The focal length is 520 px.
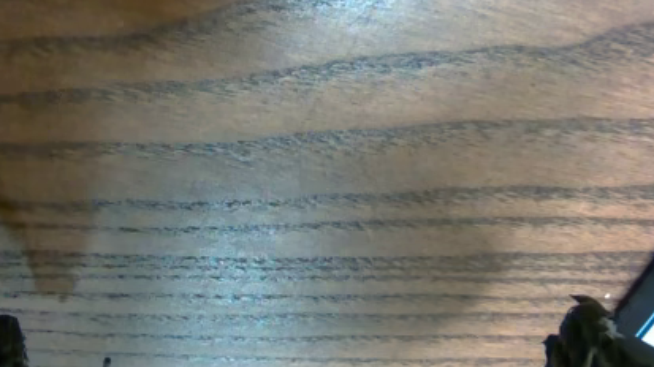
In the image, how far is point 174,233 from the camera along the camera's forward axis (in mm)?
102

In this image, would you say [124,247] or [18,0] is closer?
[18,0]

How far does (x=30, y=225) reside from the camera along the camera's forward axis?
95mm

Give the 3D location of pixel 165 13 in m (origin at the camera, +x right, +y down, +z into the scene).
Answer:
(-0.026, -0.028, 0.081)

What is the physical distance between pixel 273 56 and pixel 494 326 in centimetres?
8.7

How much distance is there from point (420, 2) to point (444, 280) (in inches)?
2.48

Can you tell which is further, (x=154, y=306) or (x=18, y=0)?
(x=154, y=306)

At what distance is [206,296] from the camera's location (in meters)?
0.11

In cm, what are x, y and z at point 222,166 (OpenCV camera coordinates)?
(-2.0, -0.3, 9.7)

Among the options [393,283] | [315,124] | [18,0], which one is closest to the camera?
[18,0]

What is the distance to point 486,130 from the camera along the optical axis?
10.3 cm

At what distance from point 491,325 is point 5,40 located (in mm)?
121

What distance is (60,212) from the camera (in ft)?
0.31

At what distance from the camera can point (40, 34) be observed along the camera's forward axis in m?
0.08

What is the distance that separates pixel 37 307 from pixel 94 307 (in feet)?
0.04

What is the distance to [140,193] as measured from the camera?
0.315 ft

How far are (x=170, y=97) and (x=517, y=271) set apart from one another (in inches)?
3.41

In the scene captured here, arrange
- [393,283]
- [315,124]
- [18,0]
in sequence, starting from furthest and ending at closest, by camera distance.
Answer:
[393,283] > [315,124] > [18,0]

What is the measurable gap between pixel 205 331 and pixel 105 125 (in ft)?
0.17

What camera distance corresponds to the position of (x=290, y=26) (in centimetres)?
8.6

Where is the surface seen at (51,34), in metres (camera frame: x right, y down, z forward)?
(-0.045, -0.024, 0.079)

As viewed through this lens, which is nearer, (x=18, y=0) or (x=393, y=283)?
(x=18, y=0)

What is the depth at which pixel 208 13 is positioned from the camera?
0.270 feet
